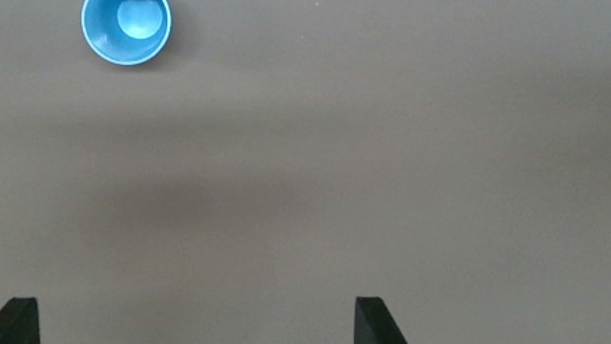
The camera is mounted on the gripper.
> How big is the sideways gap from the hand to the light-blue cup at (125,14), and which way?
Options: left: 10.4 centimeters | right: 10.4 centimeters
left: 10.4 centimeters
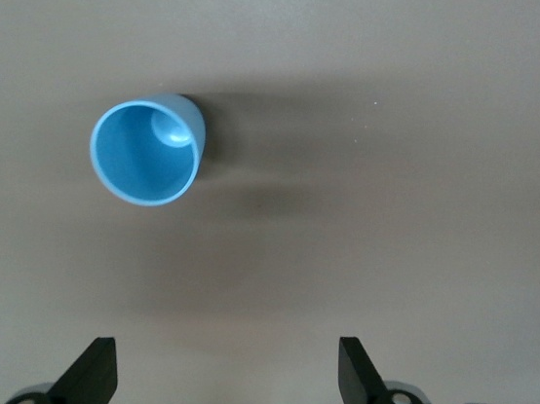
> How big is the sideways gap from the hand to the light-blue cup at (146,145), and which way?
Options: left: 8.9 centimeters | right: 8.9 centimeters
left: 8.9 centimeters
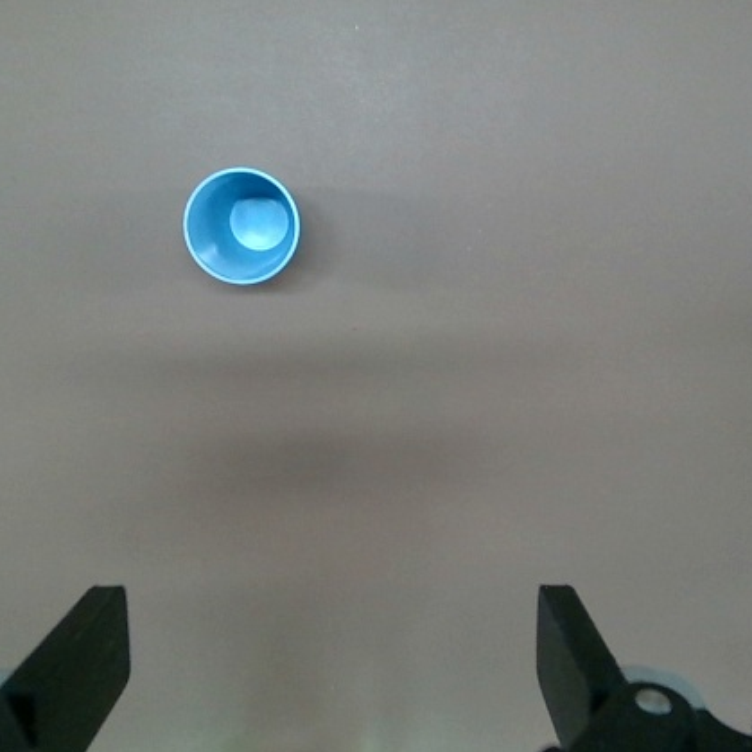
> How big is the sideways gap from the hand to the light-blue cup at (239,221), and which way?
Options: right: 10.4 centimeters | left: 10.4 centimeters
left: 10.4 centimeters
